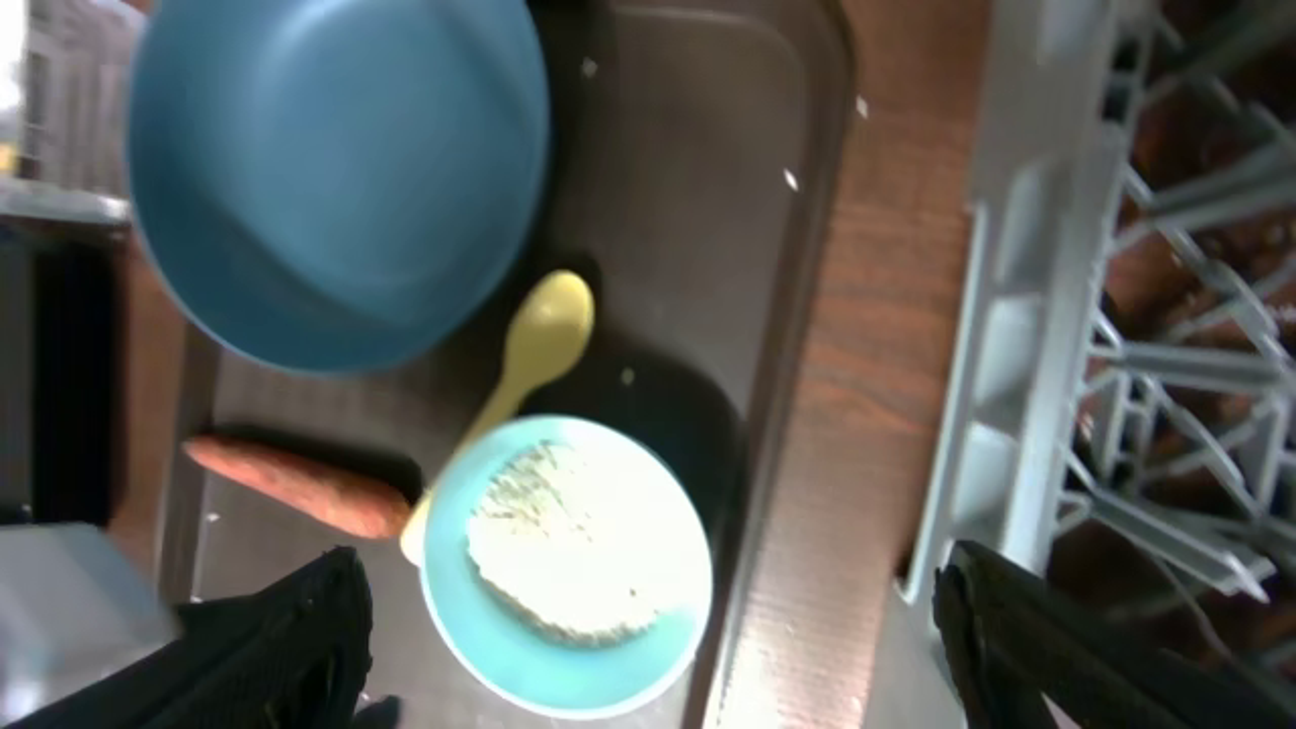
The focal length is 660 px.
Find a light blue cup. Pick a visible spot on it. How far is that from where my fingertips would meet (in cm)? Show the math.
Where the fingertips would meet: at (640, 602), depth: about 9.5 cm
Light blue cup: at (570, 681), depth: about 27.5 cm
Forward = object depth - fingertip depth = 27.5 - 9.5 = 18.0 cm
Right of the fingertips: about -3.0 cm
Down from the fingertips: about 10.0 cm
Distance = sqrt(forward^2 + right^2 + down^2) = sqrt(18.0^2 + (-3.0)^2 + 10.0^2) = 20.8 cm
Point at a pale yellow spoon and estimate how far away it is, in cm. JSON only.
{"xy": [551, 327], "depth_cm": 29.0}
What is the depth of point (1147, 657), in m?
0.062
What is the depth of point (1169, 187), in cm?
23.7
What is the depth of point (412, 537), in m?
0.314
